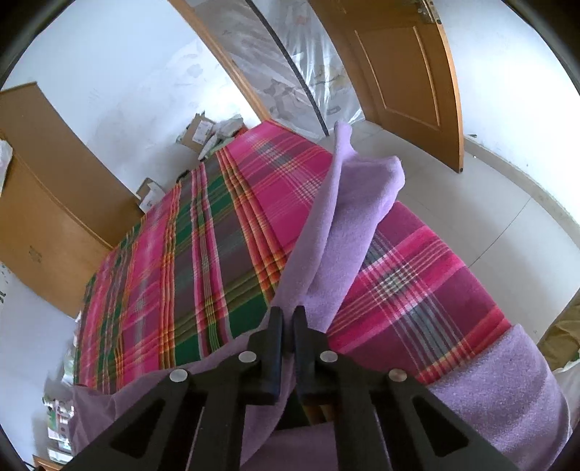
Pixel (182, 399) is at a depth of 2.1 inches.
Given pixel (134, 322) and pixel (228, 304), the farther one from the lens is pixel (134, 322).
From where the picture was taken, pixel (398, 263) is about 5.5 inches away.
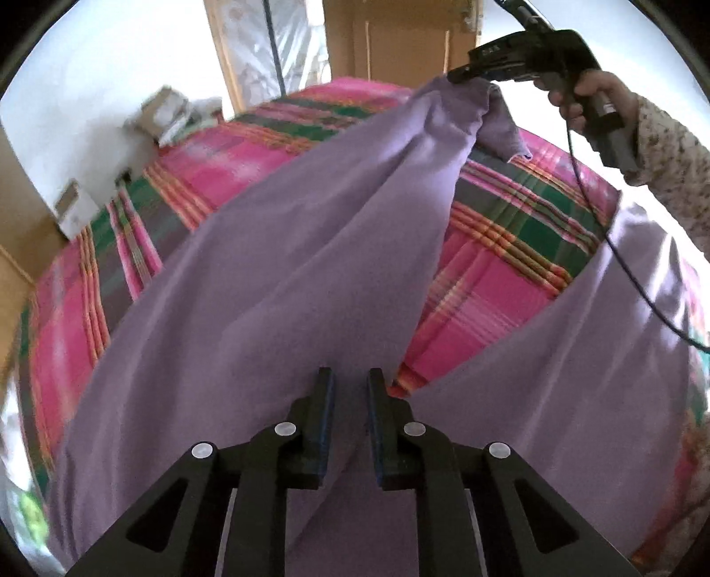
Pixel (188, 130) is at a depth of 27.2 inches.
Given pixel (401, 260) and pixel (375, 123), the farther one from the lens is pixel (375, 123).
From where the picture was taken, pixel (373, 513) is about 3.5 inches away.
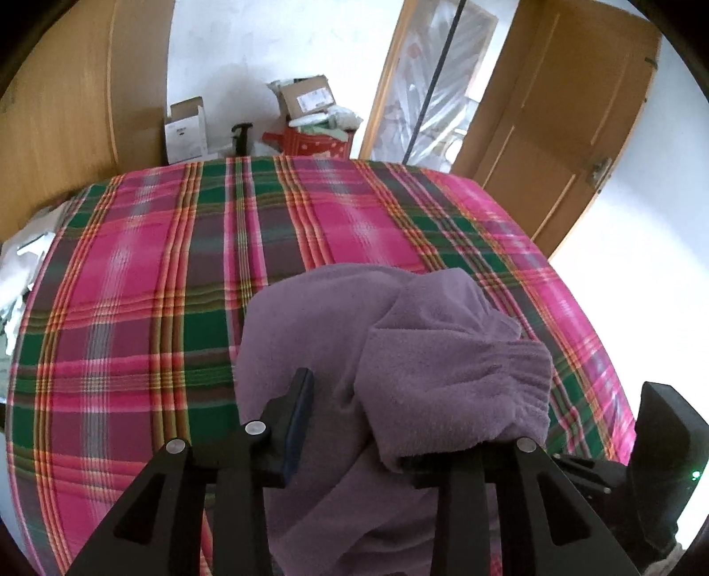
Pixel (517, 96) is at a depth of 40.5 inches.
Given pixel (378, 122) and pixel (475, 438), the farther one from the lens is pixel (378, 122).
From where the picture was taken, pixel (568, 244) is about 40.4 inches away.
